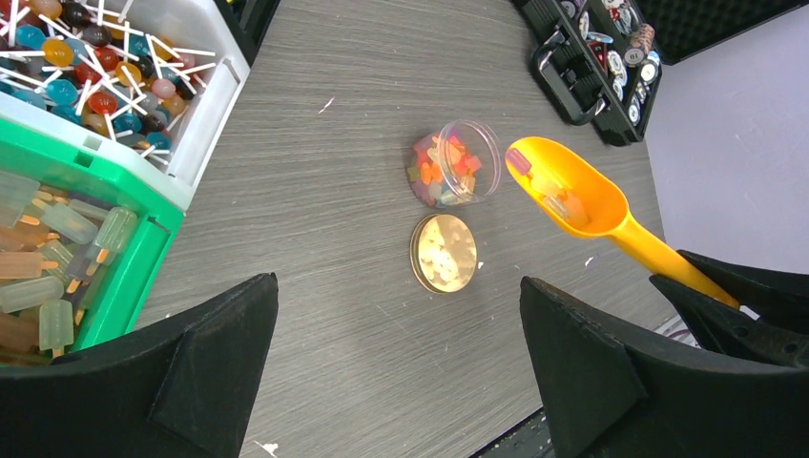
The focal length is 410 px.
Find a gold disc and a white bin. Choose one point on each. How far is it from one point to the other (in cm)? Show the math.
Gold disc: at (442, 242), depth ≈ 42.8 cm
White bin: at (186, 21), depth ≈ 25.9 cm
Gap across the image ≈ 22.9 cm
Depth gap = 42.8 - 25.9 = 16.9 cm
Straight-line distance = sqrt(gap across the image^2 + depth gap^2) = sqrt(22.9^2 + 16.9^2) = 28.5 cm
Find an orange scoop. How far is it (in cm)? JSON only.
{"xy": [588, 205], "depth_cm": 37.8}
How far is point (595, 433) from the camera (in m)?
0.090
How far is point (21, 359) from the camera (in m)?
0.220
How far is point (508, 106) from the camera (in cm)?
54.3
